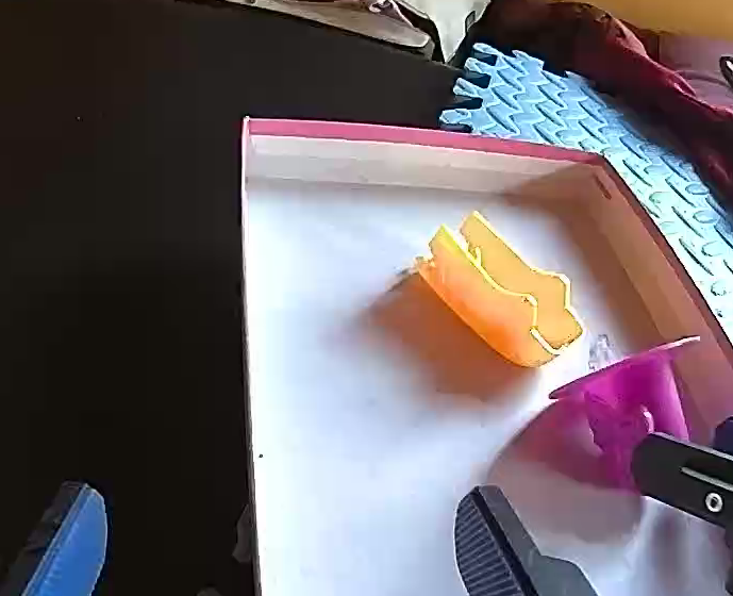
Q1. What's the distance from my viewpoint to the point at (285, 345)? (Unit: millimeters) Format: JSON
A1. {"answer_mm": 226}

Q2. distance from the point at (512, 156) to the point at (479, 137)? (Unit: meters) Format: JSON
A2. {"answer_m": 0.020}

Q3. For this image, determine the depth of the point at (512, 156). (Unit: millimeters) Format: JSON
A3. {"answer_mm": 311}

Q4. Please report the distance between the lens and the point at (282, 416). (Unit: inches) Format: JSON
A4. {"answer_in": 8.1}

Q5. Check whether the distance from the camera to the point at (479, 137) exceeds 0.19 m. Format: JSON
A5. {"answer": true}

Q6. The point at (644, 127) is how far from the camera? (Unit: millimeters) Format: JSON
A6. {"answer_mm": 447}

